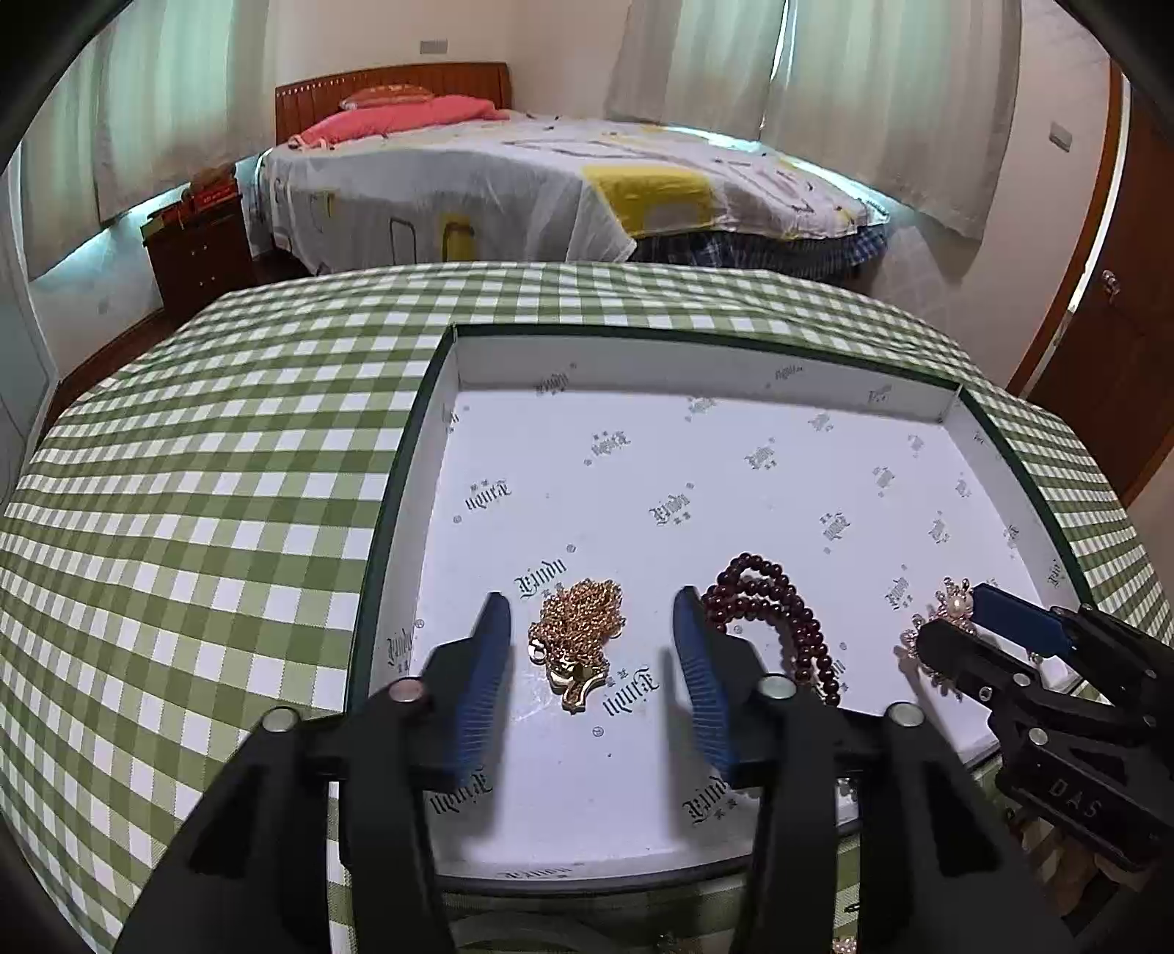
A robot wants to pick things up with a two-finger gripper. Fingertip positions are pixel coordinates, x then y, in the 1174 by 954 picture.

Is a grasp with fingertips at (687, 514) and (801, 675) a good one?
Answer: No

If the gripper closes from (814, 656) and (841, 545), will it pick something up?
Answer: No

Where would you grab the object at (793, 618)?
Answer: [[670, 656], [795, 539]]

